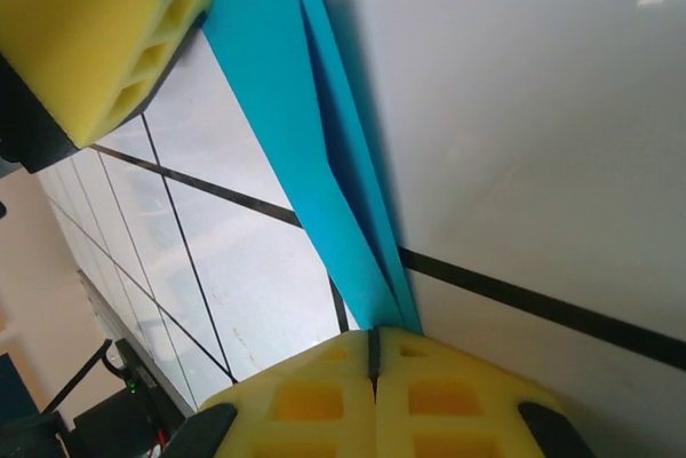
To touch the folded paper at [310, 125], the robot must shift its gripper 12 millimetres to the left, 46 millimetres up and 11 millimetres forward.
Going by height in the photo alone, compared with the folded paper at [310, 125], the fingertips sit lower.
